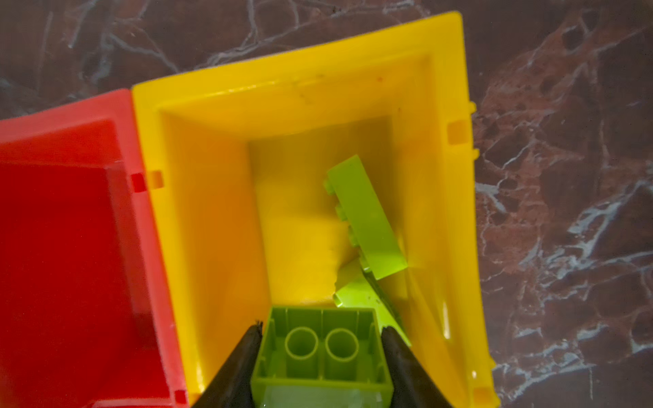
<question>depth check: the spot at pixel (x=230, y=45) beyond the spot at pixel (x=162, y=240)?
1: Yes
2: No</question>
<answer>1</answer>
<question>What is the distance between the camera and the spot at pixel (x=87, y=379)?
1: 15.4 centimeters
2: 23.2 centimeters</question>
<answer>1</answer>
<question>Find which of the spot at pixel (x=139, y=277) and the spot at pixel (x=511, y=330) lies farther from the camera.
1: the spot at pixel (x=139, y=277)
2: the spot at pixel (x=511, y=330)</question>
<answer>1</answer>
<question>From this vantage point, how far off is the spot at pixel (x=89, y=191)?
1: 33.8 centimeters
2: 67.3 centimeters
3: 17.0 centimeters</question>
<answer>3</answer>
